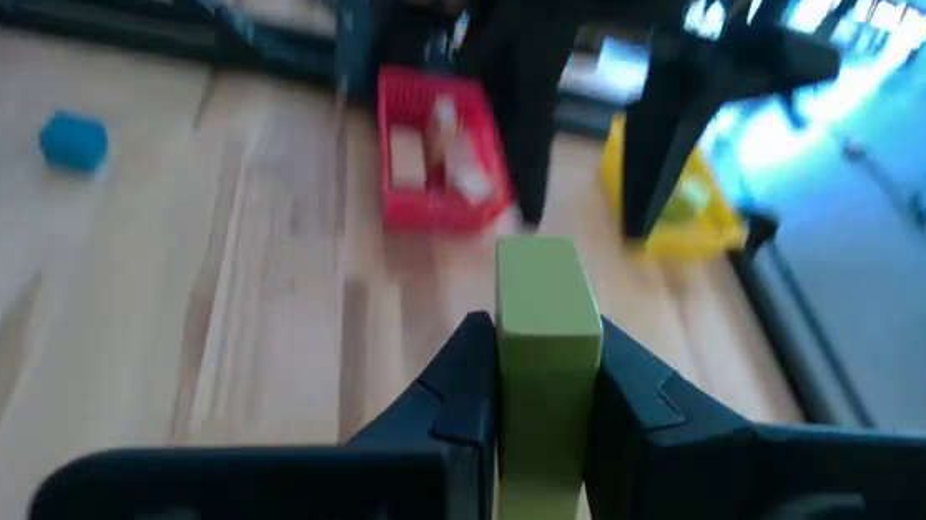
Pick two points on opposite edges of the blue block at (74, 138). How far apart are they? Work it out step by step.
True span ≈ 4.0 cm
Edge pixels: (67, 168), (81, 115)
Span in pixels = √((81 - 67)² + (168 - 115)²) = 55 px
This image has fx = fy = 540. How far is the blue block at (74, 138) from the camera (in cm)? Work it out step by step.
Depth = focal length × true span / span in pixels = 540 × 4.0 / 55 = 39.3 cm
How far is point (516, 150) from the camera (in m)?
0.204
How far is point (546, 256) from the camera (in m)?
0.095
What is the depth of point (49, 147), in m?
0.381
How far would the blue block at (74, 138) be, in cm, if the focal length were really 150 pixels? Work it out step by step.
Depth = focal length × true span / span in pixels = 150 × 4.0 / 55 = 10.9 cm
